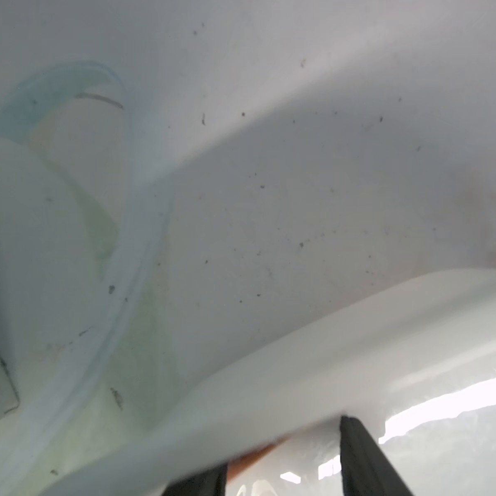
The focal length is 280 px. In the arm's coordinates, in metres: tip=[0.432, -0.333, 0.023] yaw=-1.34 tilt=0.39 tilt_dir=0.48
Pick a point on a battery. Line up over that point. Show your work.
Battery: at (256, 455)
Spot straight below the gripper: (285, 420)
Offset right in the image: about -0.010 m
Offset up in the image: about -0.012 m
Image right, in the arm's axes = (cos(yaw), sin(yaw)) = (cos(-1.34), sin(-1.34)) = (0.229, -0.973)
Image up, in the arm's axes = (-sin(yaw), cos(yaw)) = (0.973, 0.229)
Move = offset right * image right + offset up * image up = -0.010 * (0.229, -0.973) + (-0.012) * (0.973, 0.229) = (-0.014, 0.007) m
New position = tip + move = (0.432, -0.333) + (-0.014, 0.007) = (0.418, -0.326) m
Length of the move = sqrt((-0.014)^2 + 0.007^2) = 0.016 m
Lined up already (within 0.02 m)? 0.016 < 0.02, so yes
